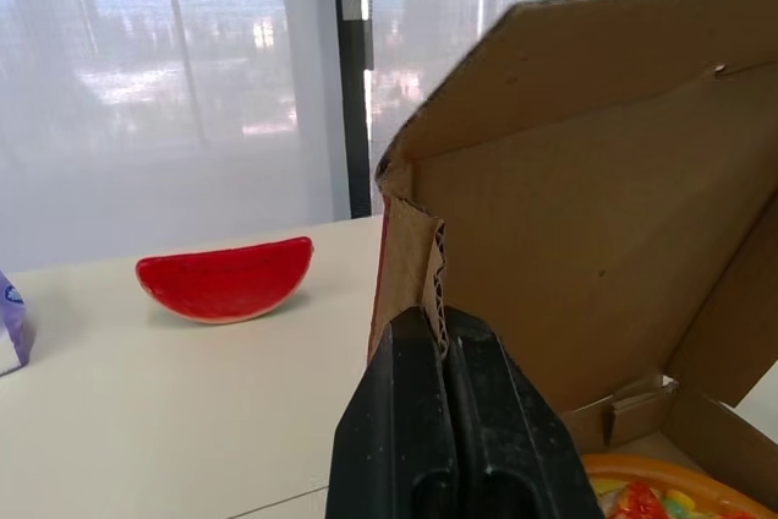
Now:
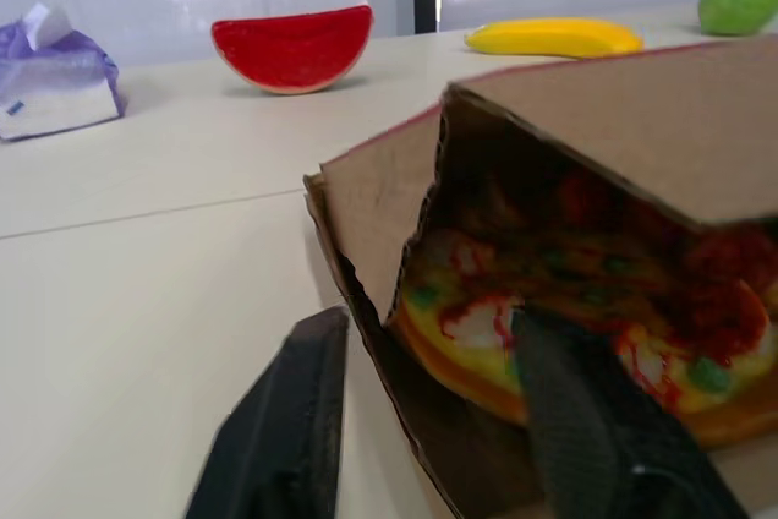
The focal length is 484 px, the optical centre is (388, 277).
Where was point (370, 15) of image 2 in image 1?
[310, 245]
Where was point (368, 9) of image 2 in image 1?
[308, 240]
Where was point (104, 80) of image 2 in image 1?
[5, 330]
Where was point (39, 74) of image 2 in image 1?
out of view
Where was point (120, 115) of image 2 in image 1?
[23, 363]
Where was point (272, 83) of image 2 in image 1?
[204, 315]
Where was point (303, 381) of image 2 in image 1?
on the gripper
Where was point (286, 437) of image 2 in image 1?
on the gripper
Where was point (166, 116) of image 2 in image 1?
[80, 363]
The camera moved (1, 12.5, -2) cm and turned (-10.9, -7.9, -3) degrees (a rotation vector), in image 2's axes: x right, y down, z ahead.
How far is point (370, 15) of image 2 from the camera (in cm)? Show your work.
Match in image 1: (310, 245)
Lens distortion: small
Corrected for the turn = (310, 245) rotated by (10.9, 7.9, 3) degrees = (380, 149)
Disparity in y = 149 - 15 = 134 px
Pixels from centre = 149 - 277 = -128 px
Depth = (focal length * move down - pixels from centre * move ahead) / disparity = (484 * 12.5 - (-128) * (-2)) / 134 = (6050 - 256) / 134 = 5794 / 134 = 43.2 cm
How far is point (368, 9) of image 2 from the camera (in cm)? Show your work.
Match in image 1: (308, 240)
Lens distortion: small
Corrected for the turn = (308, 240) rotated by (10.9, 7.9, 3) degrees = (379, 143)
Disparity in y = 143 - 9 = 134 px
Pixels from centre = 143 - 277 = -134 px
Depth = (focal length * move down - pixels from centre * move ahead) / disparity = (484 * 12.5 - (-134) * (-2)) / 134 = (6050 - 268) / 134 = 5782 / 134 = 43.1 cm
